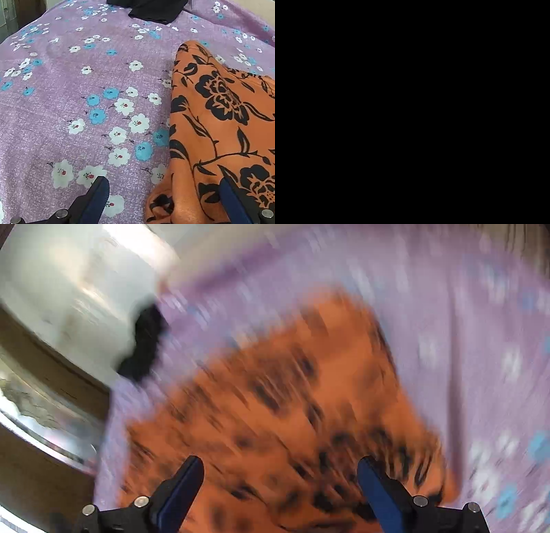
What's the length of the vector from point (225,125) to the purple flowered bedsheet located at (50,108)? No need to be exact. 200 mm.
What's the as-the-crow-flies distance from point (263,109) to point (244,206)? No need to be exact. 182 mm.
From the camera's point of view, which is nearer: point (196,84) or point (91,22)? Point (196,84).
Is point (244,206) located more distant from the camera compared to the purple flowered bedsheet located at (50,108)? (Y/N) N.
